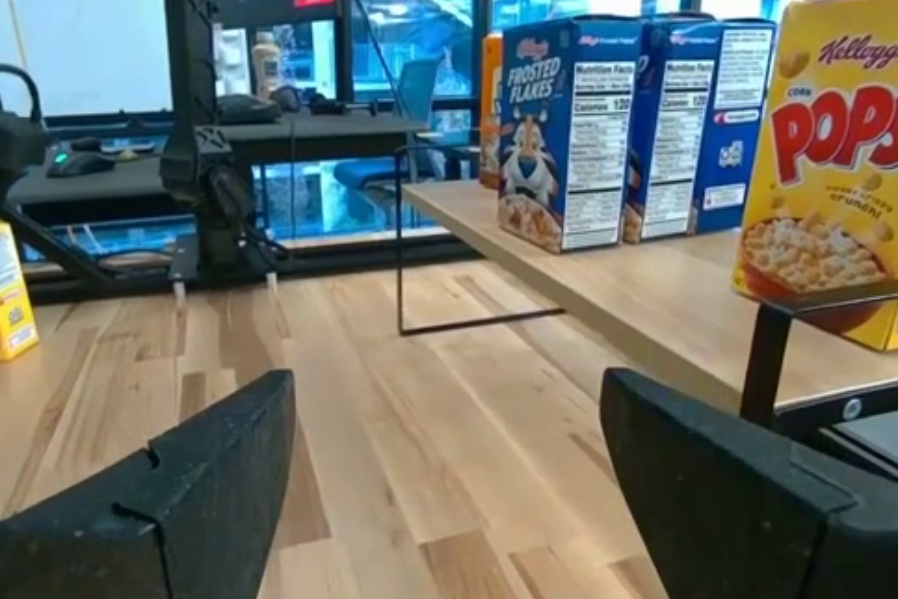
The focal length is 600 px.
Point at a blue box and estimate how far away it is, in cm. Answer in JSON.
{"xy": [681, 38], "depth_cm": 31.4}
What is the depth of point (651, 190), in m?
0.339
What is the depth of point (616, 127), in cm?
31.7
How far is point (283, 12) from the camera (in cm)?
117.9
